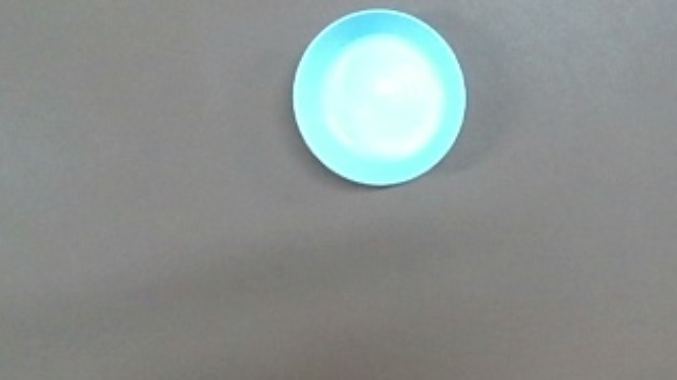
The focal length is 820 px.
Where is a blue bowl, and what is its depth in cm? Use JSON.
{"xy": [378, 100], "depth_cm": 60.2}
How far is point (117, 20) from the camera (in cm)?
59.8
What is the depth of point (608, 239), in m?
0.627
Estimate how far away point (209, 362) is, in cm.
65.0
